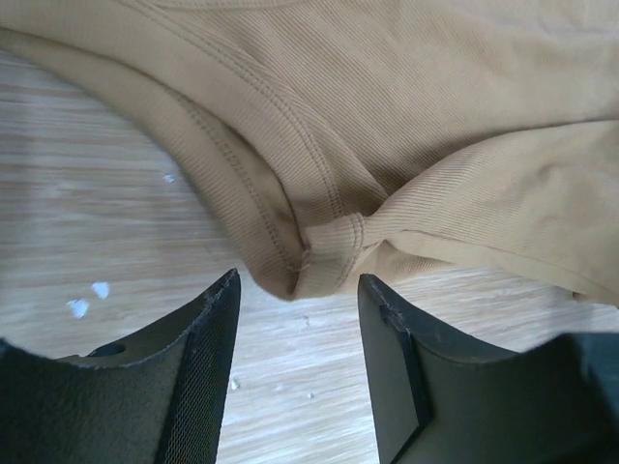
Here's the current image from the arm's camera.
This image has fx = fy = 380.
[request] depth of pixel x=535, y=322
In inches, please. Just the number.
[reply] 11.4
[request] Distance of pixel x=267, y=371 from the lens, in inches? Just the number.
[reply] 7.5
[request] Seen from the camera, which is farther off, pixel x=21, y=128 or pixel x=252, y=235?
[reply] pixel x=252, y=235
[request] Please tell me the depth of pixel x=236, y=99 as seen from the camera. In inches, please. Just the number.
[reply] 6.0
[request] Depth reading at pixel x=169, y=223, in inches? Just the number.
[reply] 6.1
